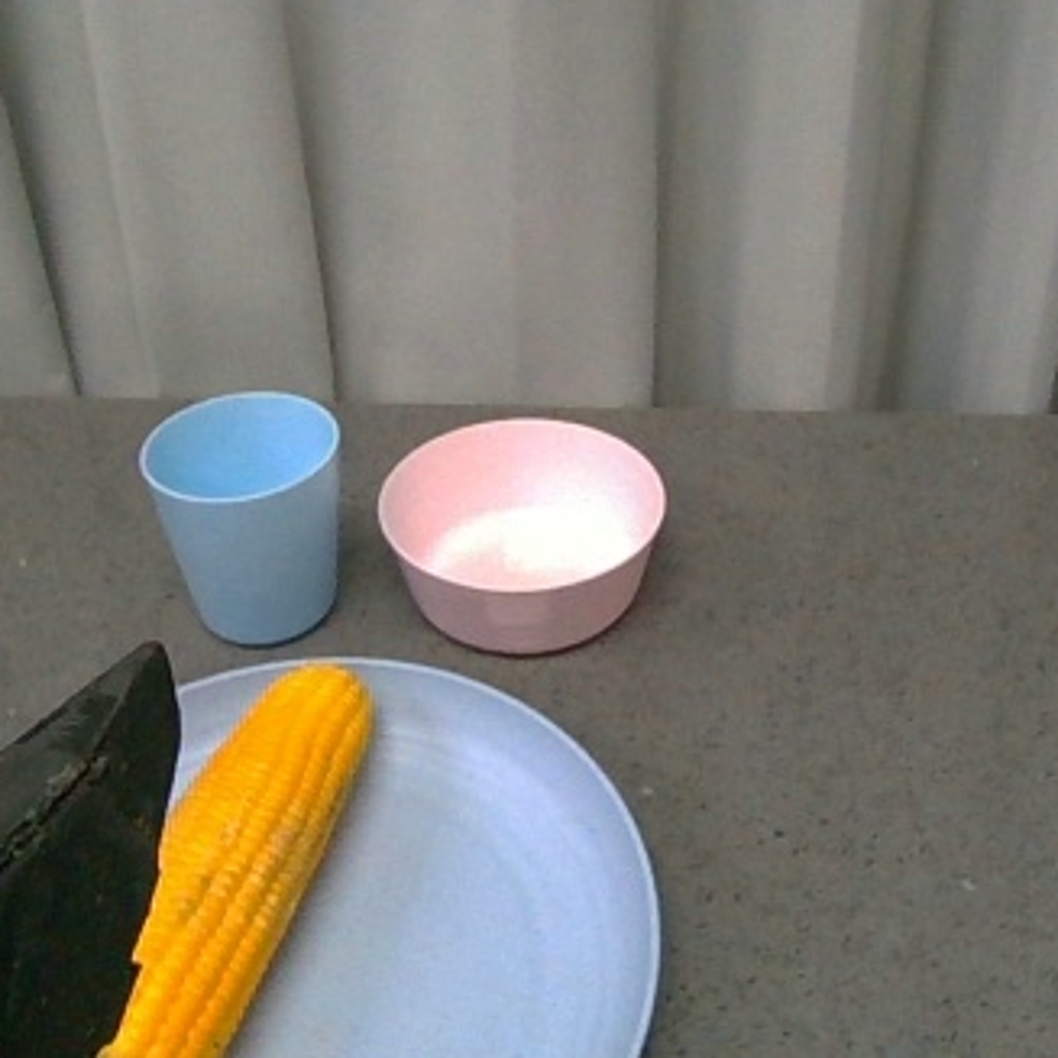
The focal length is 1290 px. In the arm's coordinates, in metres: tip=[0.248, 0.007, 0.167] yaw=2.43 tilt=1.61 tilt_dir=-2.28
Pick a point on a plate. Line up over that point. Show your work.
Plate: at (457, 994)
Where the gripper would land: below the image
Error right in the image ≈ -0.053 m
Error up in the image ≈ 0.178 m
Image right, in the arm's axes = (cos(yaw), sin(yaw)) = (cos(2.43), sin(2.43)) = (-0.757, 0.653)
Image up, in the arm's axes = (-sin(yaw), cos(yaw)) = (-0.653, -0.757)
Move = error right × image right + error up × image up = -0.053 × (-0.757, 0.653) + 0.178 × (-0.653, -0.757) = (-0.076, -0.169) m
Goal = tip + move = (0.248, 0.007) + (-0.076, -0.169) = (0.172, -0.162) m
Distance to move = √((-0.076)² + (-0.169)²) = 0.185 m
Lined up before the move (within 0.02 m)? 0.185 ≥ 0.02, so no
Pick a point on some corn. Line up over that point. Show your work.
Corn: at (247, 833)
Where the gripper would land: below the image
Error right in the image ≈ -0.116 m
Error up in the image ≈ 0.201 m
Image right, in the arm's axes = (cos(yaw), sin(yaw)) = (cos(2.43), sin(2.43)) = (-0.757, 0.653)
Image up, in the arm's axes = (-sin(yaw), cos(yaw)) = (-0.653, -0.757)
Move = error right × image right + error up × image up = -0.116 × (-0.757, 0.653) + 0.201 × (-0.653, -0.757) = (-0.043, -0.228) m
Goal = tip + move = (0.248, 0.007) + (-0.043, -0.228) = (0.205, -0.221) m
Distance to move = √((-0.043)² + (-0.228)²) = 0.232 m
Lined up before the move (within 0.02 m)? 0.232 ≥ 0.02, so no
